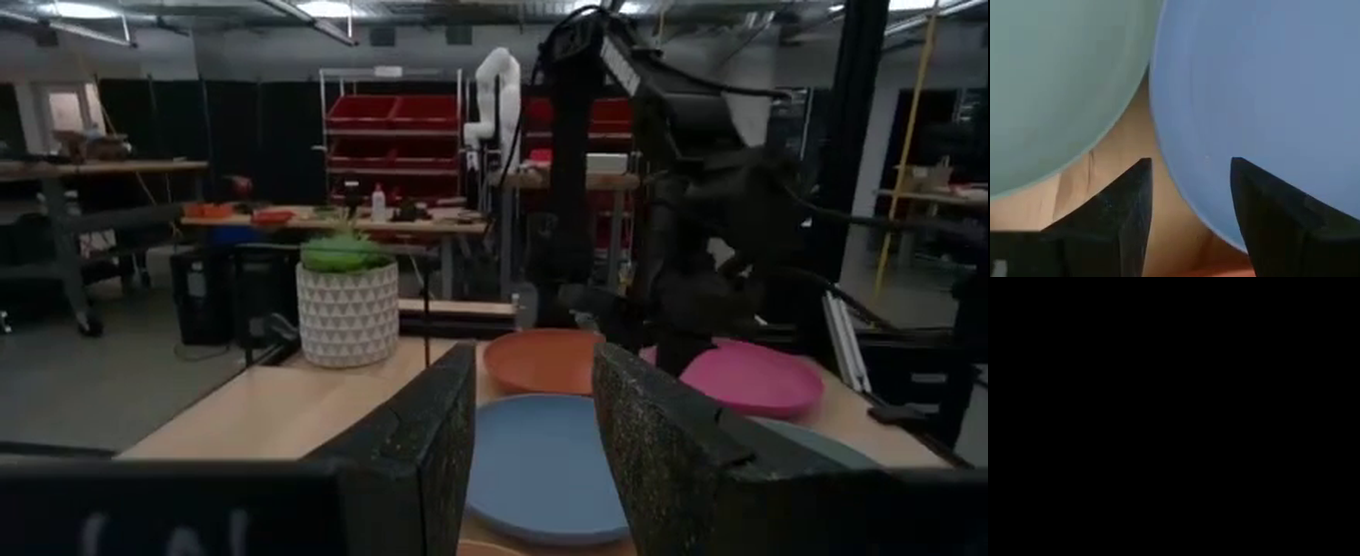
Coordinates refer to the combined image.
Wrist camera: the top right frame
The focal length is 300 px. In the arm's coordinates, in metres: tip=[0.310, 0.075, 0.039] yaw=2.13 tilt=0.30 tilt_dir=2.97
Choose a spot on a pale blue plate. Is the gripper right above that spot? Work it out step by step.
Pale blue plate: pixel (997, 62)
Spot straight below the gripper: (1170, 140)
Offset right in the image ≈ -0.084 m
Offset up in the image ≈ 0.039 m
Image right, in the arm's axes = (cos(yaw), sin(yaw)) = (cos(2.13), sin(2.13)) = (-0.531, 0.848)
Image up, in the arm's axes = (-sin(yaw), cos(yaw)) = (-0.848, -0.531)
Move = offset right × image right + offset up × image up = -0.084 × (-0.531, 0.848) + 0.039 × (-0.848, -0.531) = (0.012, -0.092) m
Goal = tip + move = (0.310, 0.075) + (0.012, -0.092) = (0.322, -0.017) m
Length of the move = √(0.012² + (-0.092)²) = 0.093 m
Lined up (within 0.02 m)? 0.093 ≥ 0.02, so no
